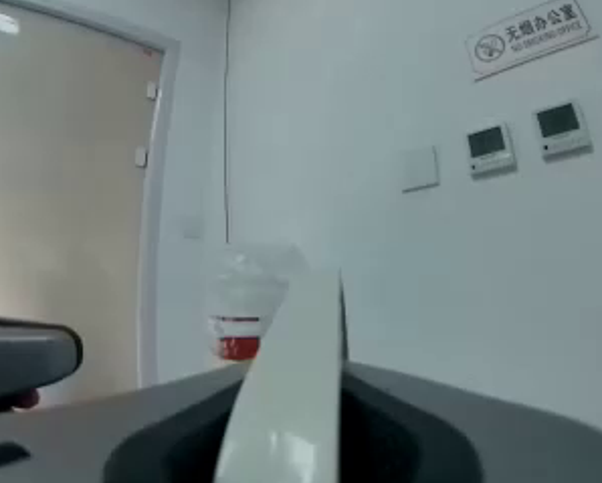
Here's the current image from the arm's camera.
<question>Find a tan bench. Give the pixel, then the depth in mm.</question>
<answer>no tan bench in view</answer>
<question>If I'm looking through this camera, how far away is the surface at x=451, y=358?</question>
<answer>552 millimetres</answer>
<question>Compare the depth of the surface at x=146, y=134 and the surface at x=245, y=267. Which is farther?</question>
<answer>the surface at x=146, y=134</answer>
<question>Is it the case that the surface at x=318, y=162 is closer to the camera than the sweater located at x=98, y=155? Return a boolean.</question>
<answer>no sweater visible</answer>
